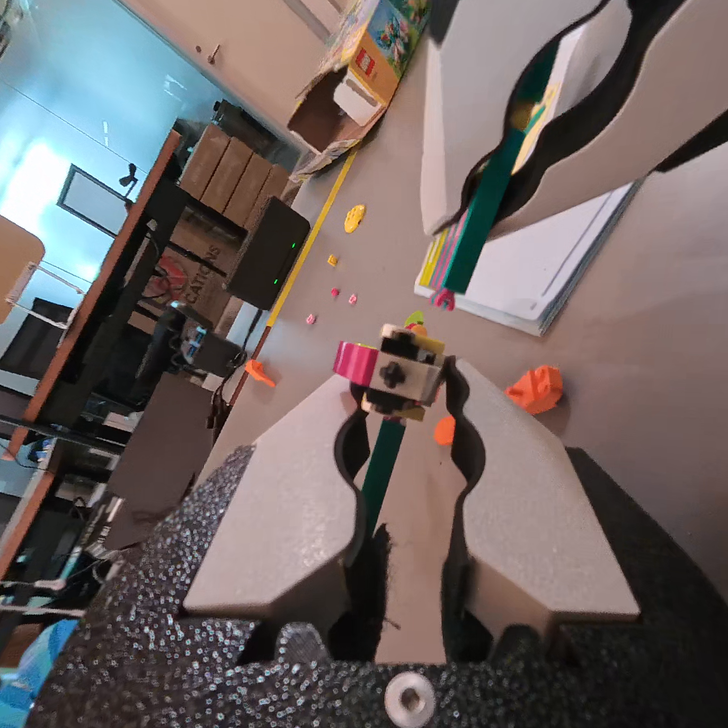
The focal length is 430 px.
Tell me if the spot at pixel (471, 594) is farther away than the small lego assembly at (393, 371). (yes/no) no
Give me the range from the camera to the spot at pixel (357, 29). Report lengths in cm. About 53.7 centimetres.
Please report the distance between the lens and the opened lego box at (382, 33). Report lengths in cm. I'd estimate 52.5 centimetres.
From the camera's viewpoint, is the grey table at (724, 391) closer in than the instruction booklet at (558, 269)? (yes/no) yes
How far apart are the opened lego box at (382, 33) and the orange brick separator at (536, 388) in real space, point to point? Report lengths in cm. Somewhere around 51.8 centimetres.
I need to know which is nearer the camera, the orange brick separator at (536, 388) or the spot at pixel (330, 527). That would be the spot at pixel (330, 527).
